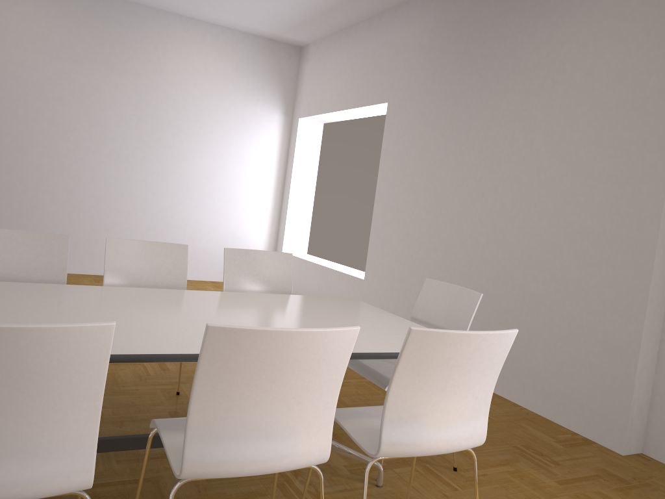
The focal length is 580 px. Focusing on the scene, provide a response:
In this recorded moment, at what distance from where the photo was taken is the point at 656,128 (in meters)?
3.50

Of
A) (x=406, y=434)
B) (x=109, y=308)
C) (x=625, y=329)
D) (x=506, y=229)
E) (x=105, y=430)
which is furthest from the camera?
(x=506, y=229)

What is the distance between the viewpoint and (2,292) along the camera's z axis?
2485mm

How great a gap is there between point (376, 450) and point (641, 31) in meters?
3.18

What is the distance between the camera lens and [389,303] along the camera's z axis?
229 inches

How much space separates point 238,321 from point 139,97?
5757mm

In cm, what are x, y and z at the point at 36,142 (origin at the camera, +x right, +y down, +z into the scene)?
(-357, -114, 694)

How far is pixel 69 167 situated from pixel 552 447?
6247mm

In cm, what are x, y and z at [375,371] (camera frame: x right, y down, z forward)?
(22, 68, 292)

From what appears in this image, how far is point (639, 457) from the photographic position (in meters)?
3.52

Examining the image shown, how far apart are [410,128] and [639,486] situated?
373 cm

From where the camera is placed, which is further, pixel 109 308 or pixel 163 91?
pixel 163 91

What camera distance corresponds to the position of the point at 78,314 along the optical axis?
2.27 metres

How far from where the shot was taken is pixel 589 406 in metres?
3.73

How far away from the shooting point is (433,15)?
221 inches

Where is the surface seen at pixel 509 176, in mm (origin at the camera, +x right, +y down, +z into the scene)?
(1394, -481, 4536)

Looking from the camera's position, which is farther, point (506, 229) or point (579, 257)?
point (506, 229)

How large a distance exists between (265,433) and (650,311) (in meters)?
2.77

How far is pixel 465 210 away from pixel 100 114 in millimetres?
4838

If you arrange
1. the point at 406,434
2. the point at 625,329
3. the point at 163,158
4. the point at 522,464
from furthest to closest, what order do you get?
the point at 163,158 > the point at 625,329 > the point at 522,464 > the point at 406,434

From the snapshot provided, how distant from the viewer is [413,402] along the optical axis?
6.37 feet

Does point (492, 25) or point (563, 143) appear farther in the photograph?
point (492, 25)

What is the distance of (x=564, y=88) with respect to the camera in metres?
4.14
